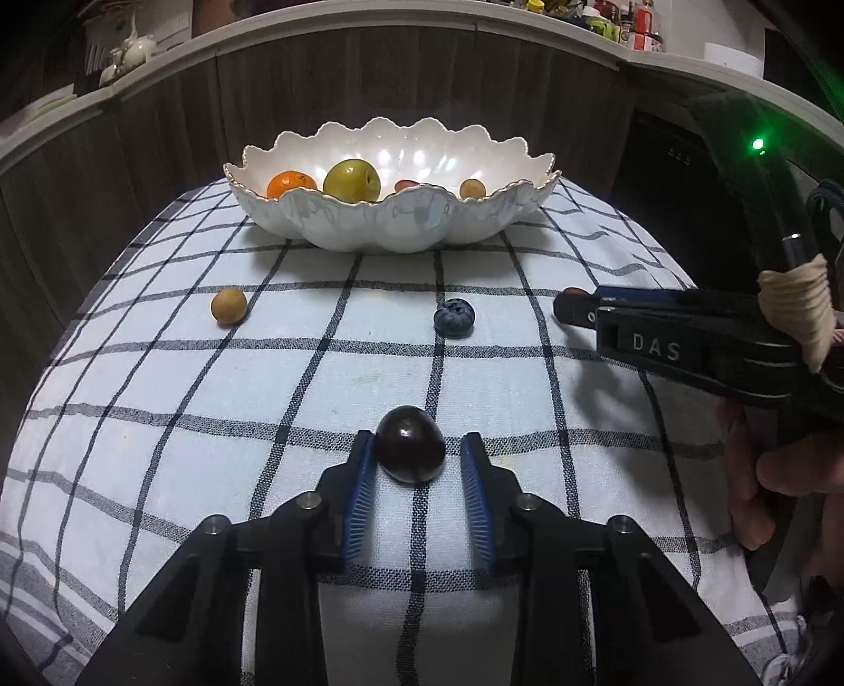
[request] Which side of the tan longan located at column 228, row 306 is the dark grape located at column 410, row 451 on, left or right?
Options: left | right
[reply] right
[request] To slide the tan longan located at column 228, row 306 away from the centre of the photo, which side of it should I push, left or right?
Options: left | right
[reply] right
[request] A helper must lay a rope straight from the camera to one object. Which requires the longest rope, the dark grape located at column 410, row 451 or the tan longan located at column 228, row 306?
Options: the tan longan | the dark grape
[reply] the tan longan
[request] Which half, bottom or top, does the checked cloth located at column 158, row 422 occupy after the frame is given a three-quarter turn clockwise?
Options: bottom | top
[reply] bottom
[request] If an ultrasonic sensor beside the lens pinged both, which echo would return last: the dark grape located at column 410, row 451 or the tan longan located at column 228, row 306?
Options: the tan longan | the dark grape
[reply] the tan longan
